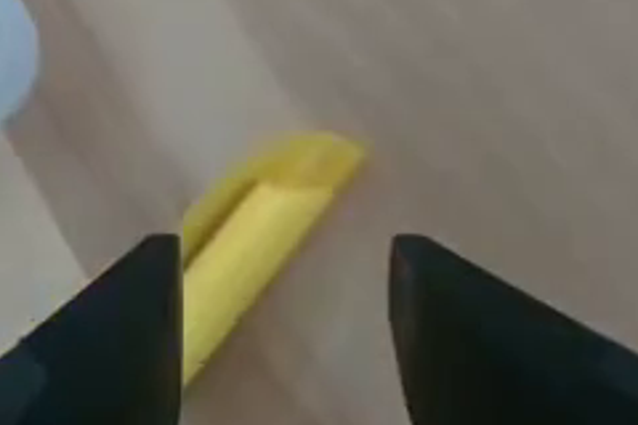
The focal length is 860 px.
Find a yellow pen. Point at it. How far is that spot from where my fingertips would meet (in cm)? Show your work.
Where the fingertips would meet: pixel (291, 277), depth ≈ 11.0 cm
Yellow pen: pixel (256, 240), depth ≈ 13.6 cm
Forward = object depth - fingertip depth = 13.6 - 11.0 = 2.6 cm
Right of the fingertips ≈ -0.3 cm
Down from the fingertips ≈ -0.1 cm
Total distance = √(forward² + right² + down²) = √(2.6² + (-0.3)² + (-0.1)²) = 2.6 cm
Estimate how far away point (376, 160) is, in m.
0.142
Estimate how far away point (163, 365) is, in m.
0.088
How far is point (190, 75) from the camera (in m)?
0.150
